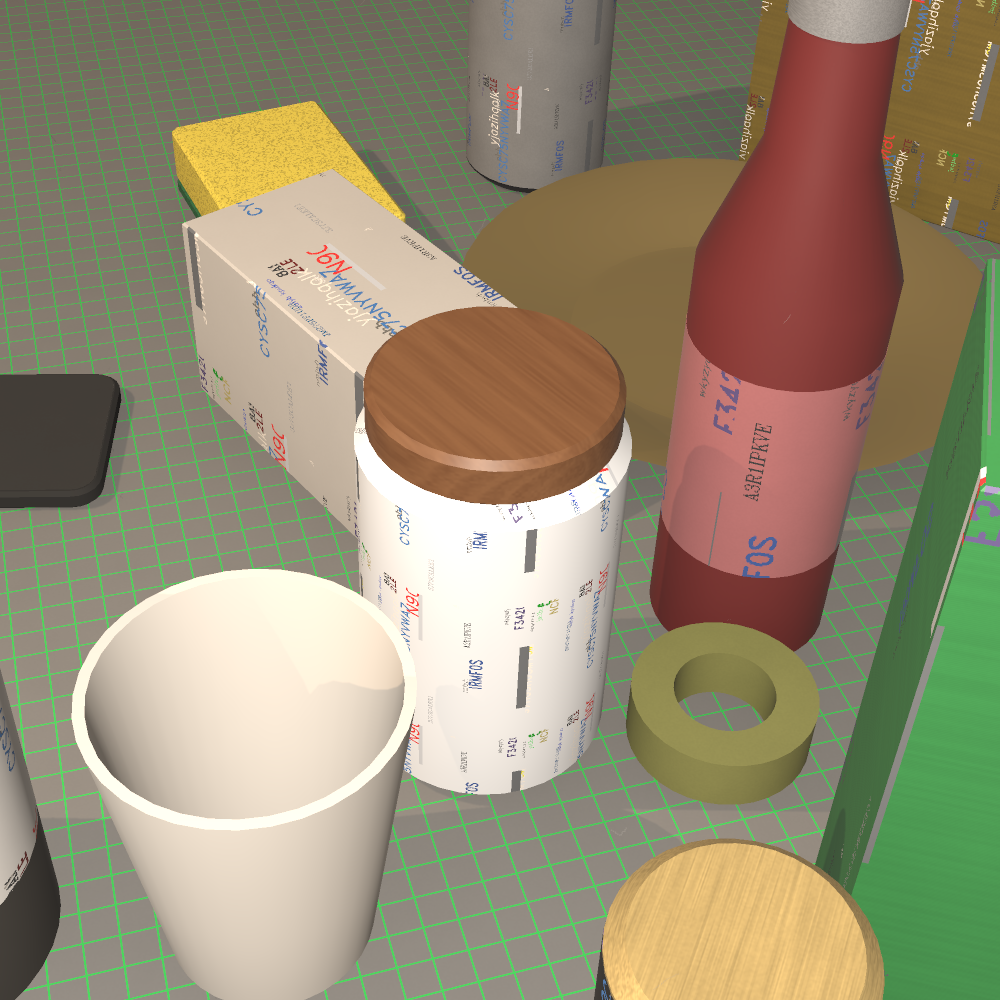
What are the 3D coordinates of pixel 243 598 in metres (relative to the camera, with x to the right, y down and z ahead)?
(-0.068, 0.026, 0.417)

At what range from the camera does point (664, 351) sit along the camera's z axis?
2.125ft

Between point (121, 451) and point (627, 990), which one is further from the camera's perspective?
point (121, 451)

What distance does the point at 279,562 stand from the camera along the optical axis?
0.556m

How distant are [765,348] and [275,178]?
0.311 metres

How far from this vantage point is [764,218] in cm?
43.0

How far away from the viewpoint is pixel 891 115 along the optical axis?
71.2 cm

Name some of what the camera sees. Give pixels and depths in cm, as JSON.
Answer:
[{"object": "jar", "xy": [495, 536], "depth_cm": 40.5}]

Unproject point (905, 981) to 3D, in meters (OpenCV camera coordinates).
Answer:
(0.094, 0.112, 0.369)

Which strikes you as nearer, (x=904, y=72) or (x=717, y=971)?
(x=717, y=971)

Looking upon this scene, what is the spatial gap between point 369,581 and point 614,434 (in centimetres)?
8.5

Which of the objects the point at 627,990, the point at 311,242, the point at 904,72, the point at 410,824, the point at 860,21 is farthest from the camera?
the point at 904,72

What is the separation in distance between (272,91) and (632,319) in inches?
10.23

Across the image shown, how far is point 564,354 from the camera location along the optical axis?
42.7cm

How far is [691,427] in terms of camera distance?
0.480 metres

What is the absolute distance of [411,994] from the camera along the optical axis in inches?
17.08

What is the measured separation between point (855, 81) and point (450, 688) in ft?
0.642

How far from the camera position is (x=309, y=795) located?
457 millimetres
